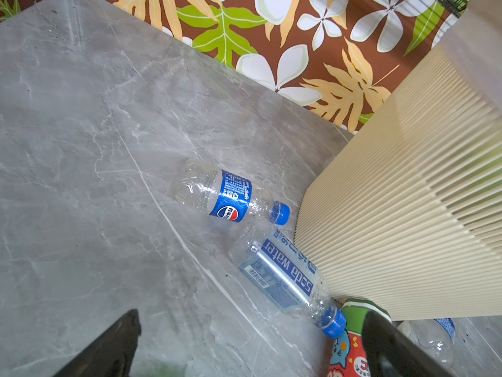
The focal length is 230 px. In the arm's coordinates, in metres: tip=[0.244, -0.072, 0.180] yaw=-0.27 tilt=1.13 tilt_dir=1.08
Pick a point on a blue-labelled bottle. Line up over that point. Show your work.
Blue-labelled bottle: at (267, 256)
Going straight down, the gripper lands at: (172, 352)
Offset right in the image: about 0.078 m
Offset up in the image: about 0.082 m
Image right, in the arm's axes = (cos(yaw), sin(yaw)) = (cos(-0.27), sin(-0.27)) = (0.964, -0.267)
Image up, in the arm's axes = (-sin(yaw), cos(yaw)) = (0.267, 0.964)
Move = offset right * image right + offset up * image up = 0.078 * (0.964, -0.267) + 0.082 * (0.267, 0.964) = (0.097, 0.058) m
New position = tip + move = (0.244, -0.072) + (0.097, 0.058) = (0.341, -0.014) m
Length of the move = sqrt(0.097^2 + 0.058^2) = 0.113 m
Lined up before the move (within 0.02 m)? 0.113 >= 0.02, so no
